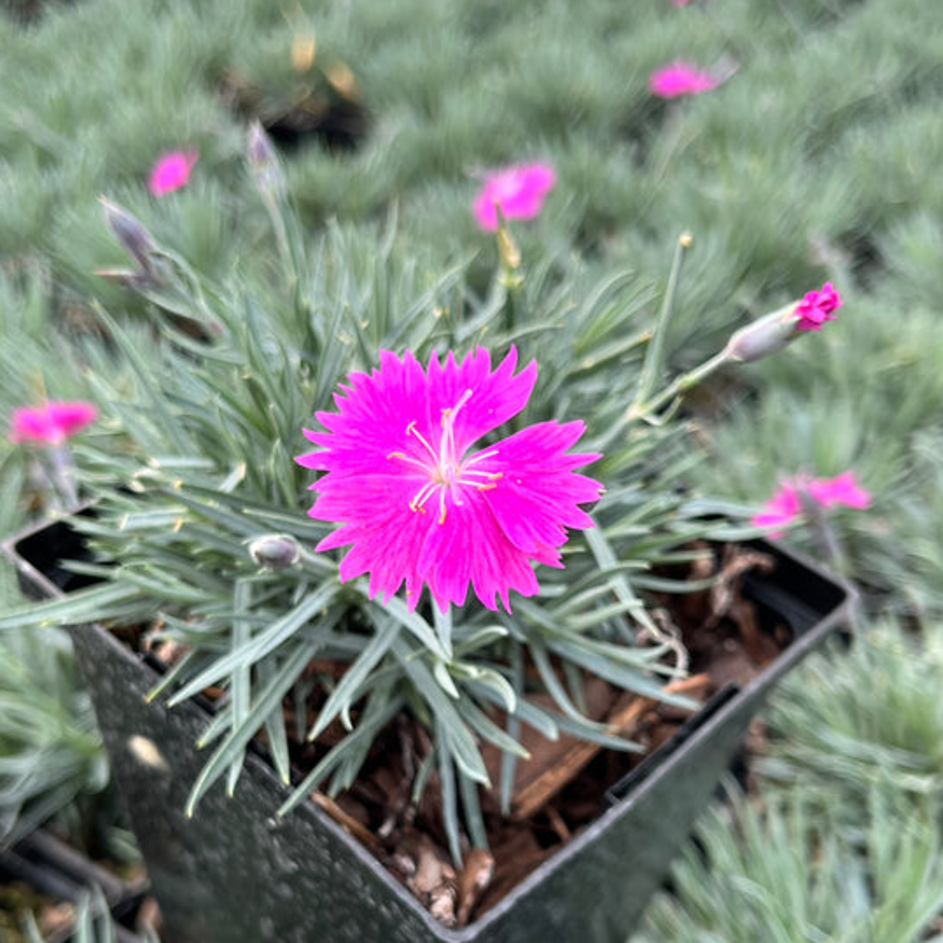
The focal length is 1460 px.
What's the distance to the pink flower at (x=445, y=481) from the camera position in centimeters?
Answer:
19.6 cm
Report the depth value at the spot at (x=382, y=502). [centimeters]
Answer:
19.8 cm
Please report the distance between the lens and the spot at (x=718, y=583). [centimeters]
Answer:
28.0 cm
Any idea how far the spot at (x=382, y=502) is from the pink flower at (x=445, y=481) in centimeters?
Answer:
0.9 cm
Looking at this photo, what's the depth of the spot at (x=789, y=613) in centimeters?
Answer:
28.0 cm
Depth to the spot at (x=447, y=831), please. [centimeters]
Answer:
25.7 cm
